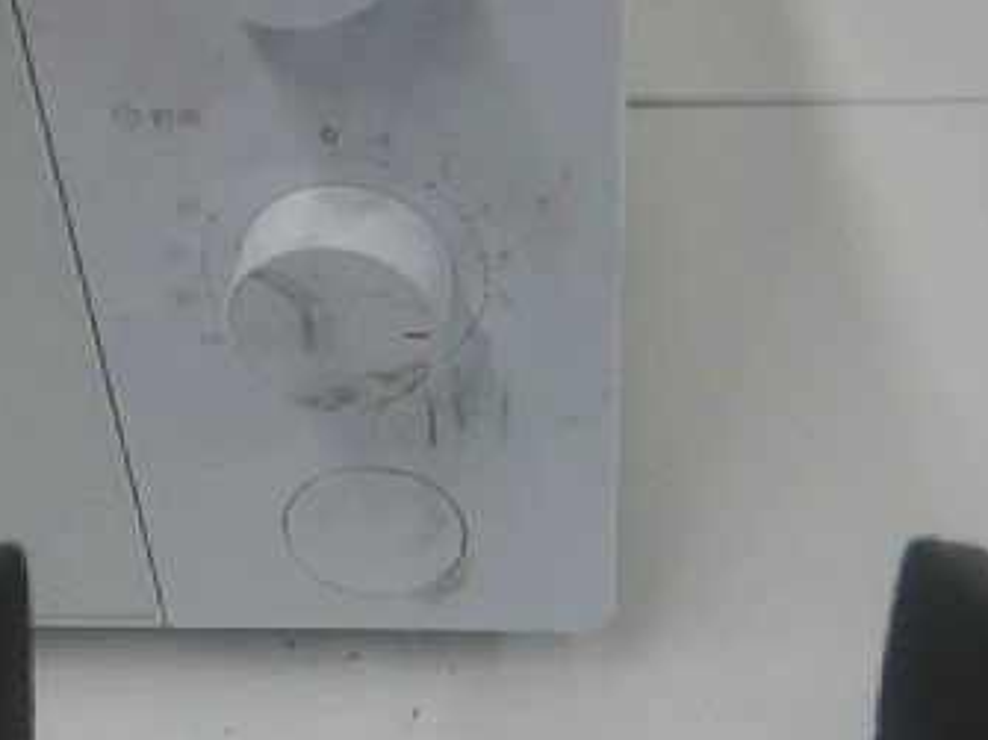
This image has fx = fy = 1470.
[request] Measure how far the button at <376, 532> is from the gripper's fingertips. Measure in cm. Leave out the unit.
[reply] 16.9
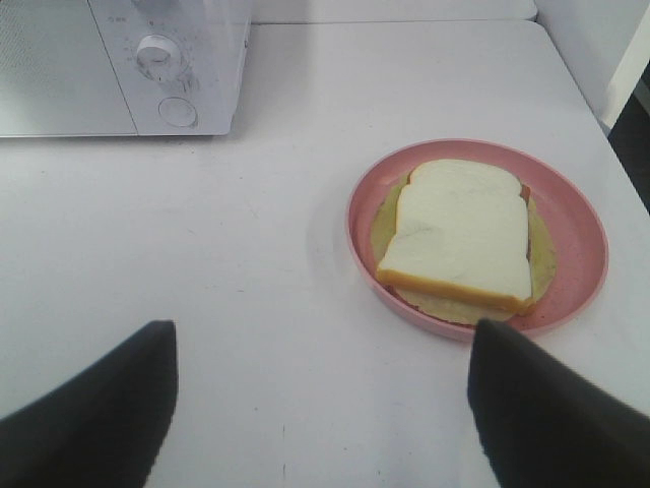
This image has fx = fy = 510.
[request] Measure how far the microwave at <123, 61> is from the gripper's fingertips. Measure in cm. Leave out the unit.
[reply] 41.6
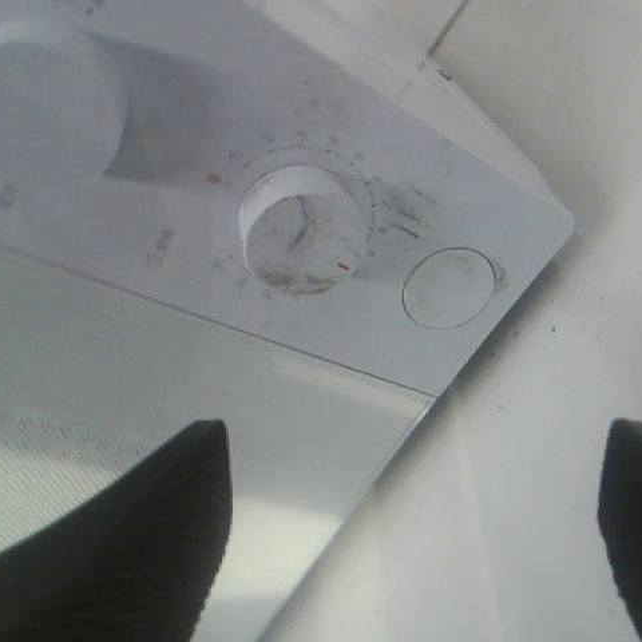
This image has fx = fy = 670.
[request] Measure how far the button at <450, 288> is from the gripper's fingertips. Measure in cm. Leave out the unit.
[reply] 12.9
